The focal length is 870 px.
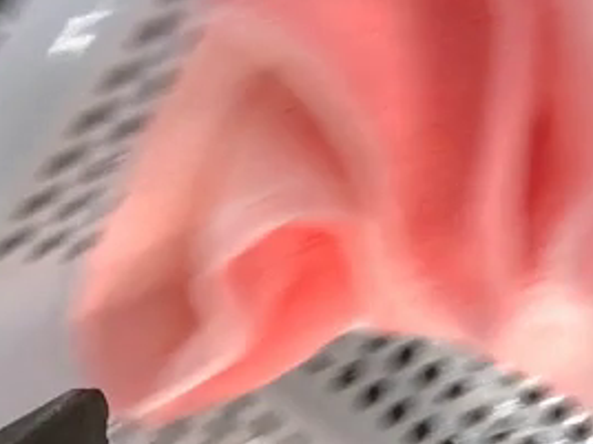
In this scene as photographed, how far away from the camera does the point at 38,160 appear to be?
17.3cm

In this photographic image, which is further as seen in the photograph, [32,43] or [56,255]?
[56,255]

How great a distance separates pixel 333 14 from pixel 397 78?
18mm

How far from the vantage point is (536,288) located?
0.178 metres

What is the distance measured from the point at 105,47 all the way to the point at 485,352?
0.103 meters

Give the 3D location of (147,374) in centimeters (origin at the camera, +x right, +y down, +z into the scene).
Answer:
(-3.5, 3.6, 20.3)

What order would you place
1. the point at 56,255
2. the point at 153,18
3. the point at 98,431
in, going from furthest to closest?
the point at 56,255, the point at 153,18, the point at 98,431

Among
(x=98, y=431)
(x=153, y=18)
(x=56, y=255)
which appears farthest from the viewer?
(x=56, y=255)

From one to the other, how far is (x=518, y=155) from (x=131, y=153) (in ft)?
0.268

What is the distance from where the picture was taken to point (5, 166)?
168mm

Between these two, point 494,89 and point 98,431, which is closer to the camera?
point 98,431

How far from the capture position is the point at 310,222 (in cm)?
18.4

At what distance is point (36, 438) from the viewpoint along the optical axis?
122 millimetres

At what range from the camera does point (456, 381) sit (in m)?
0.257

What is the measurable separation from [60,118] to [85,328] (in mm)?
58

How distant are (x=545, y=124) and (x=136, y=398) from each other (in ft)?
0.363

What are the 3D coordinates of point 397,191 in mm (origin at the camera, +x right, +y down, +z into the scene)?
(21, -6, 180)

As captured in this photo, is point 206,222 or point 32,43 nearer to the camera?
point 32,43

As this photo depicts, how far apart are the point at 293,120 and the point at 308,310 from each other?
0.163 ft

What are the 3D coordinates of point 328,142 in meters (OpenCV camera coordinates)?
(0.007, -0.016, 0.179)

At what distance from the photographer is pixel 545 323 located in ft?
0.593

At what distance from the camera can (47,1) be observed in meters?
0.160

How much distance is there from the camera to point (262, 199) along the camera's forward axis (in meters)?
0.183
